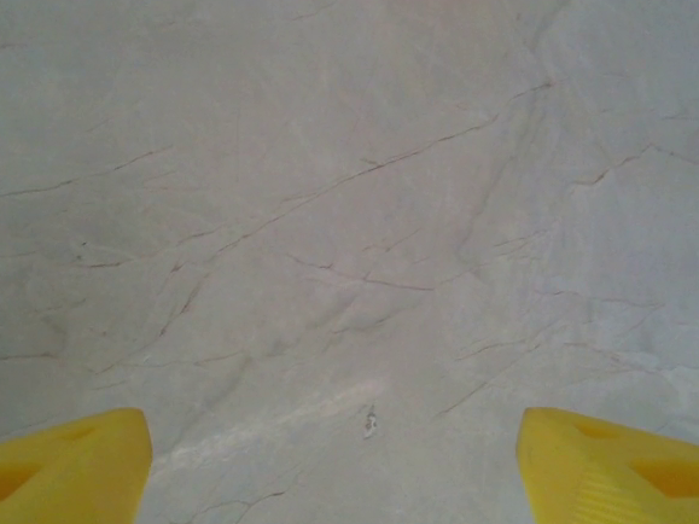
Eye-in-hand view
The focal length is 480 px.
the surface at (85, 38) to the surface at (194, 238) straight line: 59 mm
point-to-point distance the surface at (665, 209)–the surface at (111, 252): 270 mm
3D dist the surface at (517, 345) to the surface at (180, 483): 143 mm
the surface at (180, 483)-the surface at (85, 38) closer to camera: the surface at (85, 38)
